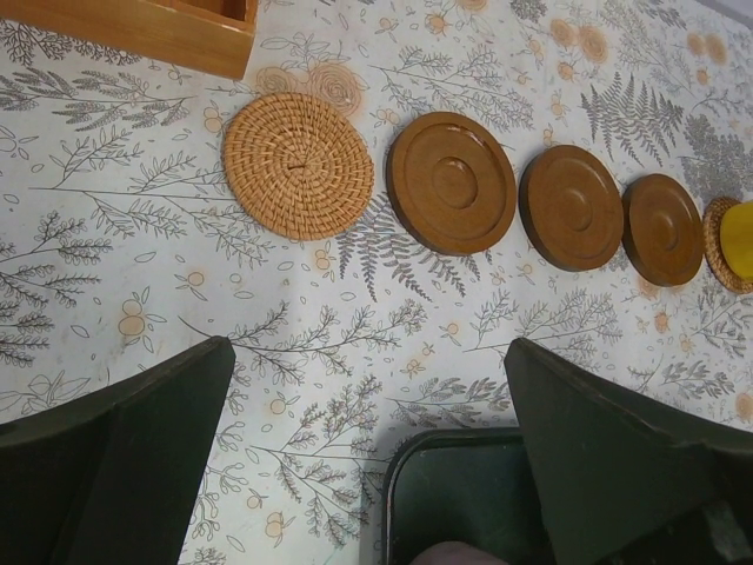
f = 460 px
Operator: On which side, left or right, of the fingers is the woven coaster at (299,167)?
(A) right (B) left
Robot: (B) left
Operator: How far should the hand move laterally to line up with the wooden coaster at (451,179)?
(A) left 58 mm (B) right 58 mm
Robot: (B) right 58 mm
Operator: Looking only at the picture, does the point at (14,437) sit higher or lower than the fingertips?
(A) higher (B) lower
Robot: (B) lower
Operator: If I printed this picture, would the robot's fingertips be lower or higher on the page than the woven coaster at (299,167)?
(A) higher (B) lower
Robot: (B) lower
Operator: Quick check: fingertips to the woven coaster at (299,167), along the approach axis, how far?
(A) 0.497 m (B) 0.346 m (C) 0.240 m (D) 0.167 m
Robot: (D) 0.167 m
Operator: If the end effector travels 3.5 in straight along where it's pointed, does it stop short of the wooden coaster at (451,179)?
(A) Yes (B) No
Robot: (A) Yes
